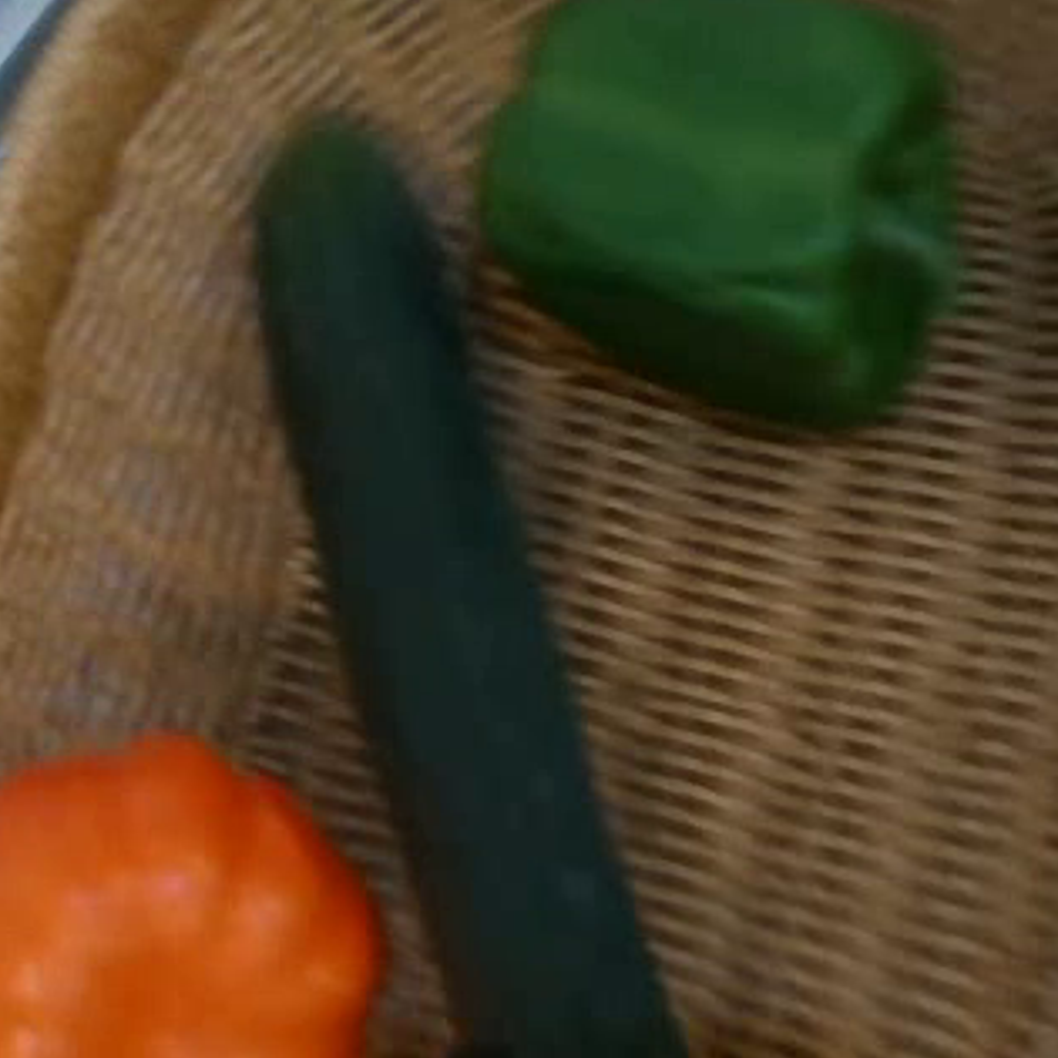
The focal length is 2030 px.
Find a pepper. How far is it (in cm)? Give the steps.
Location: (737, 186)
Endpoints: (511, 92), (957, 271)
Size in pixels = √((957 - 511)² + (271 - 92)²) = 481 px
Physical size ≈ 8.6 cm
Depth = focal length · physical size / size in pixels = 2030 · 8.6 / 481 = 36.3 cm
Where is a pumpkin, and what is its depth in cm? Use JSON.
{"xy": [136, 965], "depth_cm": 33.3}
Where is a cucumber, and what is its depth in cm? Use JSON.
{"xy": [468, 730], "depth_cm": 34.2}
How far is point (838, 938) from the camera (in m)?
0.38
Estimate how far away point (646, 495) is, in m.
0.40
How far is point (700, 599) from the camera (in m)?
0.40
